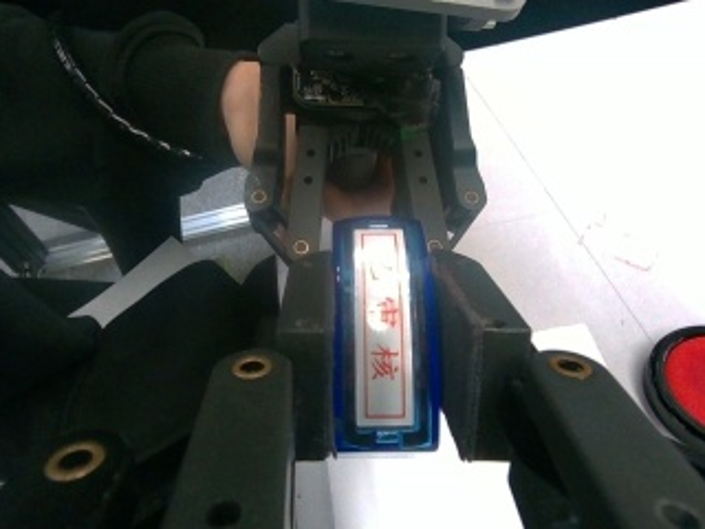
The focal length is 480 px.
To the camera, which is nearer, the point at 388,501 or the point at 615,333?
the point at 388,501

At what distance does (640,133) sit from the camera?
14.65 inches

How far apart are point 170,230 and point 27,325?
18.8cm

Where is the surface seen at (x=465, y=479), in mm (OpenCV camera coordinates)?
(53, 101, 226)

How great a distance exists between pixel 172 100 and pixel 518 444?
9.98 inches

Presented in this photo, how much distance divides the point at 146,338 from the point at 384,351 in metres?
0.288

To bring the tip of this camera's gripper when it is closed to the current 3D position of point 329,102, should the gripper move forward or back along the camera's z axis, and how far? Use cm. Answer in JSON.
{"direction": "forward", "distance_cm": 4.8}

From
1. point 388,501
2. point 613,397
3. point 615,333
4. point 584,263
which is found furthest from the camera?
point 584,263

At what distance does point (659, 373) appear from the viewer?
23.4cm

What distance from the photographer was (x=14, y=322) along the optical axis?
10.48 inches

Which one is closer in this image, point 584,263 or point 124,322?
point 584,263

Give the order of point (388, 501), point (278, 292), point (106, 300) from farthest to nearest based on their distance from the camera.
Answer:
point (106, 300) → point (278, 292) → point (388, 501)

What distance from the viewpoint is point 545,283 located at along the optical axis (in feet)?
0.964

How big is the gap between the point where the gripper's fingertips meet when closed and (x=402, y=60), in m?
0.079

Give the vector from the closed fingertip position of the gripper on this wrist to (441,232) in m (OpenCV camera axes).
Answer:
(0.023, -0.019, 0.040)

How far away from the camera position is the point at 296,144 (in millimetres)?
170

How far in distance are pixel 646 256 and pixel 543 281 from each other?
0.065 metres

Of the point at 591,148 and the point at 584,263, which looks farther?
the point at 591,148

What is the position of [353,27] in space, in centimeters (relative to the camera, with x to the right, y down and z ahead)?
(0.0, -6.6, 13.3)

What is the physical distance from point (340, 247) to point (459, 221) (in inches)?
2.78

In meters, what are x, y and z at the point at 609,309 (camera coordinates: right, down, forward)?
(0.146, 0.026, 0.275)

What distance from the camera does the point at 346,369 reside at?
90 millimetres

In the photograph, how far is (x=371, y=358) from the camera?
9.1cm

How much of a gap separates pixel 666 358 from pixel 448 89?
17.7 centimetres

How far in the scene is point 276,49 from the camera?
165 mm

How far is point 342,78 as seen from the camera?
160mm

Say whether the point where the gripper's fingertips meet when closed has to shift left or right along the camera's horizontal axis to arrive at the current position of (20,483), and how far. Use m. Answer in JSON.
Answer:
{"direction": "left", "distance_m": 0.043}
